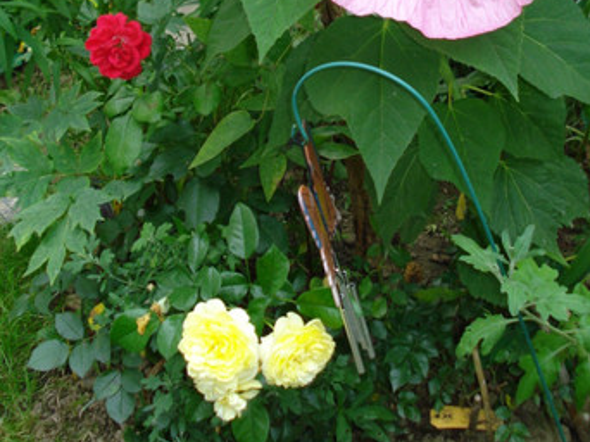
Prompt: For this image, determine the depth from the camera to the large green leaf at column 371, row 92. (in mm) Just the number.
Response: 1115

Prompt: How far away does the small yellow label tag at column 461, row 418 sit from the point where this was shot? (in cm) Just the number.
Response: 137.8

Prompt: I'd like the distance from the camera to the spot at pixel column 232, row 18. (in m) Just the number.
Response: 1.190

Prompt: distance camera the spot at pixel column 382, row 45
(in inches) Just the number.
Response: 44.4

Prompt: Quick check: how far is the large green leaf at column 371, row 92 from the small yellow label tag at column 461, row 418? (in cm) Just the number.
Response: 44.6

